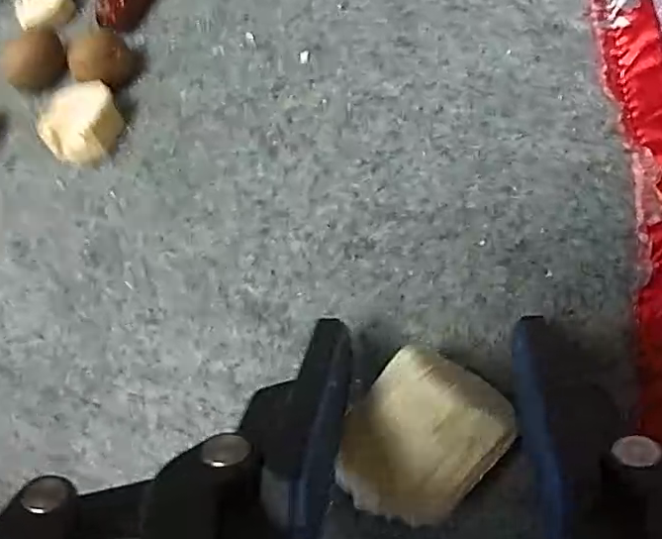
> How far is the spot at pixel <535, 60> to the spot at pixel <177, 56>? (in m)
Around 0.120 meters.
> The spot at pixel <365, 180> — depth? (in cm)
Estimated at 15.8 centimeters.
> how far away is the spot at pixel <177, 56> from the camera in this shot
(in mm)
Estimated at 199 millimeters.
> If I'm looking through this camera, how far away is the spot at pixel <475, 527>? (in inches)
Looks like 4.7 inches.
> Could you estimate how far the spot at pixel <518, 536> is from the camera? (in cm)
Around 11.5 centimeters.
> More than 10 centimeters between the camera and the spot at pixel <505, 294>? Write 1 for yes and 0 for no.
1
